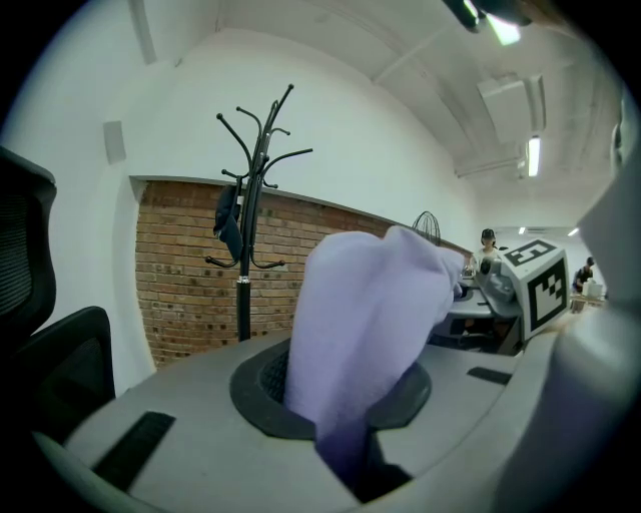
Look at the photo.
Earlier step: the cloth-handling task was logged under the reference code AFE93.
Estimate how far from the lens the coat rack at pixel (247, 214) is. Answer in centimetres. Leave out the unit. 47.9
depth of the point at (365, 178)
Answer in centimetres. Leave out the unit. 104.2
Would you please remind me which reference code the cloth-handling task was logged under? The task was logged under the reference code AFE93.
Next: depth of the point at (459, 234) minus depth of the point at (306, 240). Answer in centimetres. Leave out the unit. 97.2
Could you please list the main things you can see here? I can see a light purple cloth, a desk, a coat stand, black chairs, a brick wall section, ceiling lights and a cube with black-and-white markers.
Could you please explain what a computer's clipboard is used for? A clipboard temporarily holds copied or cut content so that it can be pasted elsewhere.
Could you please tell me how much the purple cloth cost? Sorry, the photo can't show that.
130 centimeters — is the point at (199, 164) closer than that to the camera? yes
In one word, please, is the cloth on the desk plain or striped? Plain
